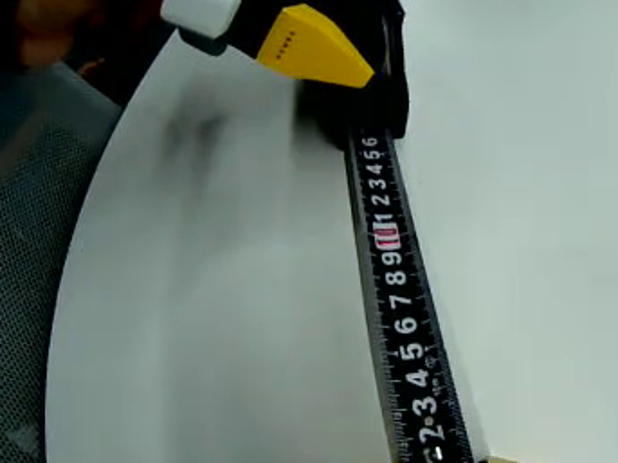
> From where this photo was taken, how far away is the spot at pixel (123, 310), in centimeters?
19.1 centimeters
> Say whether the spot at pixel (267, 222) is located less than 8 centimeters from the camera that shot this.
No
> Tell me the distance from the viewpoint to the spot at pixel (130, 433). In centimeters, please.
15.1 centimeters
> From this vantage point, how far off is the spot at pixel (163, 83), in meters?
0.334 meters
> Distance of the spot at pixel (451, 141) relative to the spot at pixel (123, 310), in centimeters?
19.7 centimeters
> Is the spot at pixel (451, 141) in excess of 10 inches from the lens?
No
